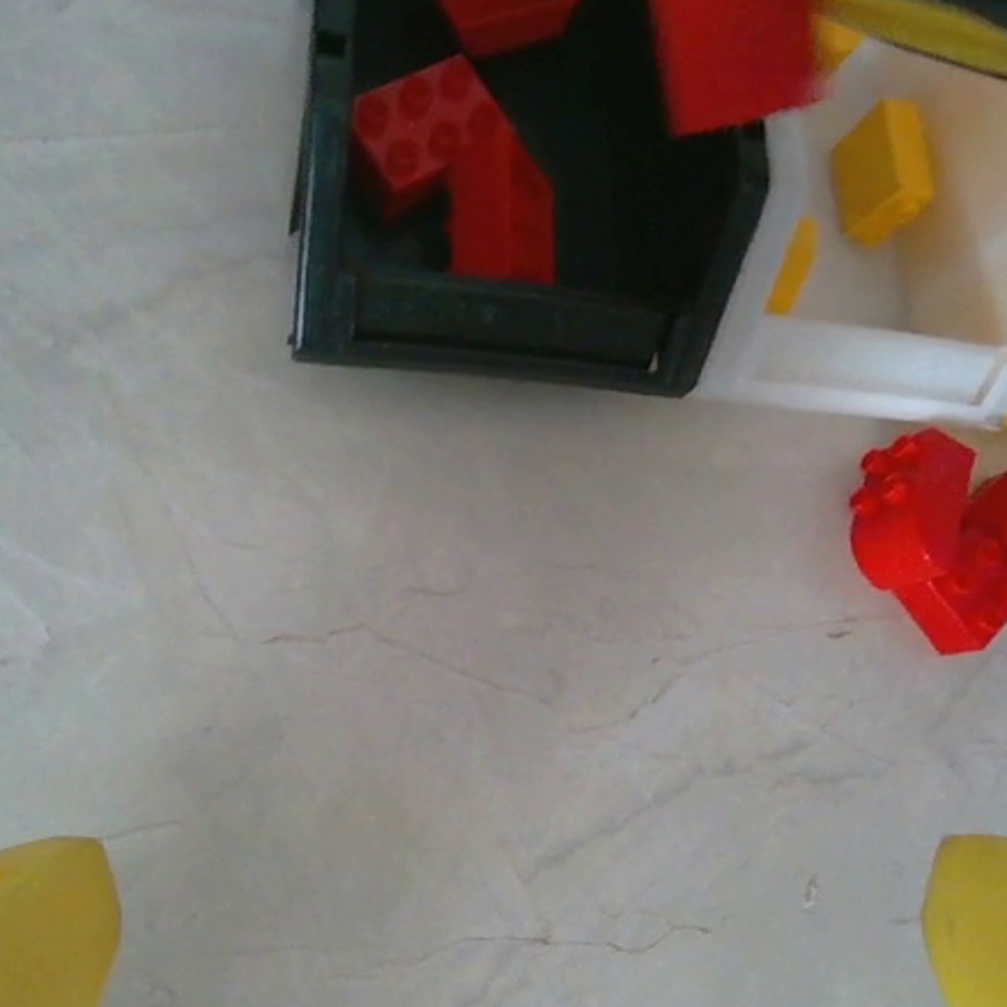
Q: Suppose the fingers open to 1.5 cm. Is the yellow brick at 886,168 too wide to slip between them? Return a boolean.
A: true
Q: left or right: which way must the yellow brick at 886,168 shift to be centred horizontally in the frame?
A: left
